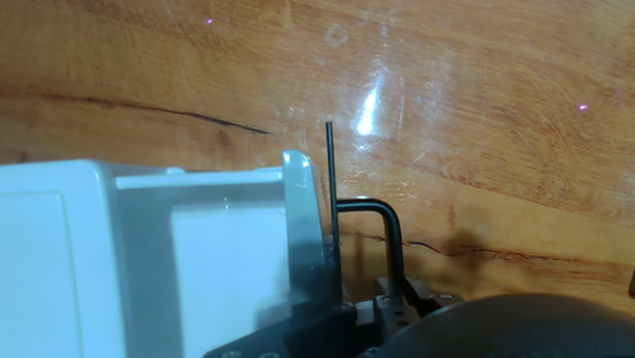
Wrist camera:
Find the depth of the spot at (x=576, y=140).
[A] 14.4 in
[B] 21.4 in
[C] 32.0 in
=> [A]
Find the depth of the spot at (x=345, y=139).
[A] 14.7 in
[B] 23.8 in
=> [A]
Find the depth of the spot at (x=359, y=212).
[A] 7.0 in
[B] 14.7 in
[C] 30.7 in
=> [B]
